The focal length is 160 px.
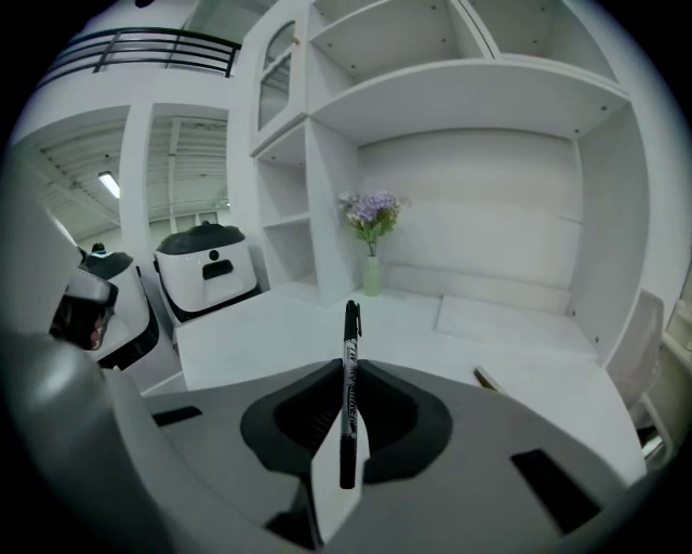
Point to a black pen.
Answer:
[348,358]

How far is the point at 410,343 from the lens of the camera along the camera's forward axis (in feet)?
1.000

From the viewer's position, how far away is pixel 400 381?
0.075 metres

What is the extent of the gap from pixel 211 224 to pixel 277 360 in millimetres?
871

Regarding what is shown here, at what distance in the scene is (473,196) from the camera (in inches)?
14.09

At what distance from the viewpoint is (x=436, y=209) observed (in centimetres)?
42.7

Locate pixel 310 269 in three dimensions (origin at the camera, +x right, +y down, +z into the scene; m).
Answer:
(-0.176, -0.053, 0.773)

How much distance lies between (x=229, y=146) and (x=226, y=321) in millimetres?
1786

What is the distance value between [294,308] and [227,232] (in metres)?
0.719

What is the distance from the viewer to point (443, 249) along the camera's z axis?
44.9 cm

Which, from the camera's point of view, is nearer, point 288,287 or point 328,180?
point 328,180

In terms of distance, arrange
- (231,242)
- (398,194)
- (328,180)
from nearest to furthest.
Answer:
(328,180) → (398,194) → (231,242)

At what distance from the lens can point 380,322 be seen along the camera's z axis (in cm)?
38.3

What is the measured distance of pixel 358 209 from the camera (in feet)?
1.244

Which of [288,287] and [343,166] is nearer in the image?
[343,166]

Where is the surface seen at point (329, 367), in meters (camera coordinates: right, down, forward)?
(-0.011, 0.055, 0.096)

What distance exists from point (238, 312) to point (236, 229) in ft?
2.202

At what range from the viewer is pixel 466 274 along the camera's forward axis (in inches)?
16.88
